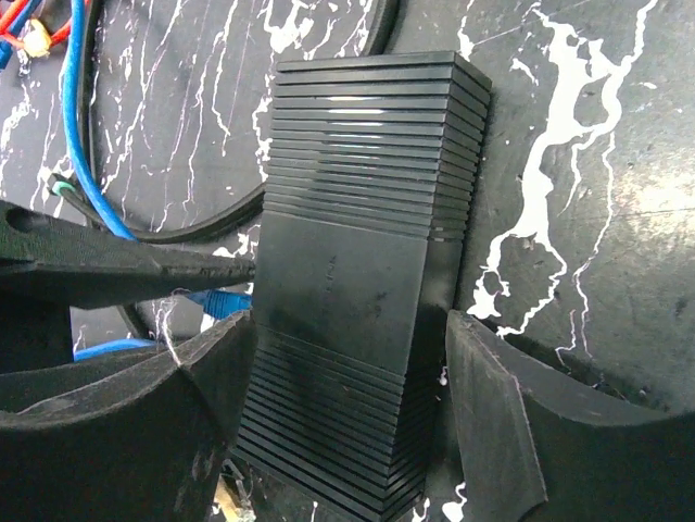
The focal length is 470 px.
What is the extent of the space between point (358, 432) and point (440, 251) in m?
0.060

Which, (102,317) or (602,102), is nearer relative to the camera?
(602,102)

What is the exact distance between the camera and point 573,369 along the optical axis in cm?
12.9

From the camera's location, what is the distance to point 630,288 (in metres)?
0.121

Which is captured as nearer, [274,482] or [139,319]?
[274,482]

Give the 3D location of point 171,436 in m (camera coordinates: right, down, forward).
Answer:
(-0.033, 0.033, 0.088)

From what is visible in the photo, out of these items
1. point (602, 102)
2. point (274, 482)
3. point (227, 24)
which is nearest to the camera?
point (602, 102)

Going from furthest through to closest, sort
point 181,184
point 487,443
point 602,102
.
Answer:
point 181,184
point 602,102
point 487,443

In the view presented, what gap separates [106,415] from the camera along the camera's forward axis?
2.73 inches

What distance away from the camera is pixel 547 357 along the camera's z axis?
13.4 cm

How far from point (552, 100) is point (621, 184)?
3.2 centimetres

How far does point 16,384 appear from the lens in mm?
127

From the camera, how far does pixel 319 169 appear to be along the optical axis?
15.4cm

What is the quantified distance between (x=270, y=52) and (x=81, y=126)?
0.176 m

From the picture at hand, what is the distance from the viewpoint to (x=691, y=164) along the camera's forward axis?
0.113 metres

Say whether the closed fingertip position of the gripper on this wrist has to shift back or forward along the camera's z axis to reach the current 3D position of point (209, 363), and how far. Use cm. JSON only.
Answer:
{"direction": "back", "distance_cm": 4.2}

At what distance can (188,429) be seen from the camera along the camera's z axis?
0.096 m

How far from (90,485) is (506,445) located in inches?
2.59

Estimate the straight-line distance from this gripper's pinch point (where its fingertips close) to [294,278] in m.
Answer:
0.024

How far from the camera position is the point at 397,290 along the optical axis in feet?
0.446

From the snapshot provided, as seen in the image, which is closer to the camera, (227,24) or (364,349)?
(364,349)

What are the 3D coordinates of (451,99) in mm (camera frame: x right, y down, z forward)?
(29, -44, 128)

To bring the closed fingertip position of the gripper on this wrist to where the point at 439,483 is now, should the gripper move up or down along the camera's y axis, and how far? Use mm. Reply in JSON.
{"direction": "down", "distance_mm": 55}

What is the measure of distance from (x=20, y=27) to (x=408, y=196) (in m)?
0.390

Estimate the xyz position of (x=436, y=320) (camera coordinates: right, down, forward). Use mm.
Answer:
(27, 18, 142)

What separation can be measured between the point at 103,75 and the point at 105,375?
246 mm

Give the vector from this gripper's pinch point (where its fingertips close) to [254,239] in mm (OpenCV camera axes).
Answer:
(-42, -29, 66)
